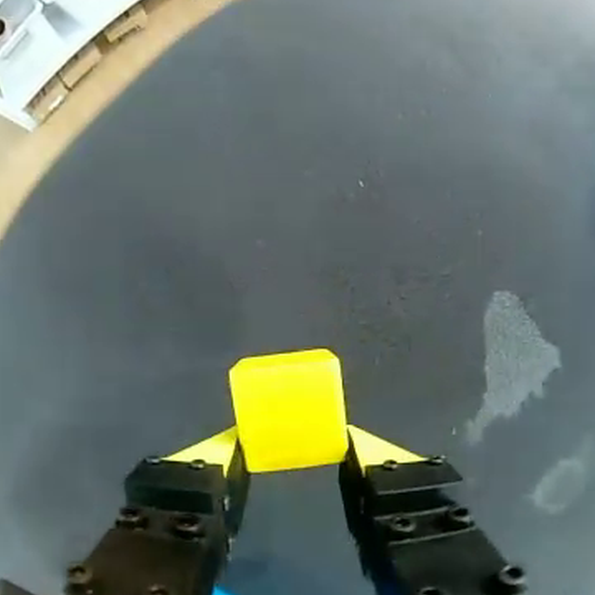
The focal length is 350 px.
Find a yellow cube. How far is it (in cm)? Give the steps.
Pixel: (286, 395)
Edges: (237, 417), (342, 404)
Span in the image = sqrt((342 - 237)^2 + (417 - 404)^2) = 106 px
True span: about 3.1 cm
Depth = focal length * true span / span in the image = 350 * 3.1 / 106 = 10.2 cm
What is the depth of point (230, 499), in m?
0.08
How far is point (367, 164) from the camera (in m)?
0.15
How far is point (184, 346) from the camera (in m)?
0.16
